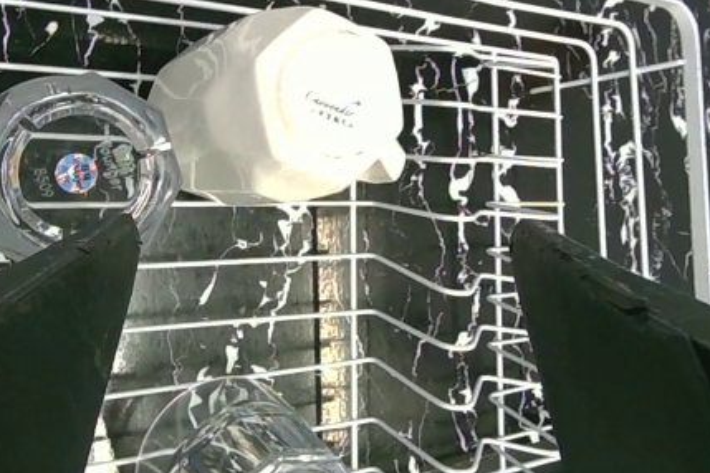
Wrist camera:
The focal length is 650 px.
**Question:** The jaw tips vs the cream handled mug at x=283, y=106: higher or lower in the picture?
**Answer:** Lower.

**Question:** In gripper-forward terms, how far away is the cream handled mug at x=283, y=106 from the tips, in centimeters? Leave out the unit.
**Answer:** 7.2

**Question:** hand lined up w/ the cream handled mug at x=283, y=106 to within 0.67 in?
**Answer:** No.

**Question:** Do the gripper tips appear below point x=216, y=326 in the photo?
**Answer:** No.

